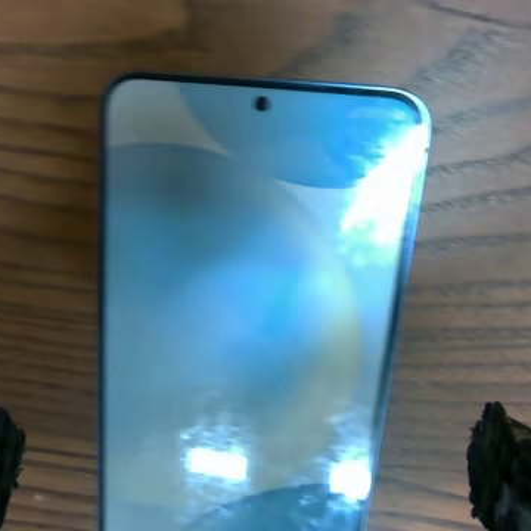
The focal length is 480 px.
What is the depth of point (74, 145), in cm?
12.2
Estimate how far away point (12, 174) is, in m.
0.126
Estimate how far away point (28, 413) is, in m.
0.143
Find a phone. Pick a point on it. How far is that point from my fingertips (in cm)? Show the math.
Where the fingertips would meet: at (247, 436), depth ≈ 9.5 cm
Phone: at (261, 179), depth ≈ 11.1 cm
Ahead = object depth − fingertip depth = 11.1 − 9.5 = 1.6 cm
Right of the fingertips ≈ 0.3 cm
Down from the fingertips ≈ -5.4 cm
Total distance = √(ahead² + right² + down²) = √(1.6² + 0.3² + (-5.4)²) = 5.6 cm
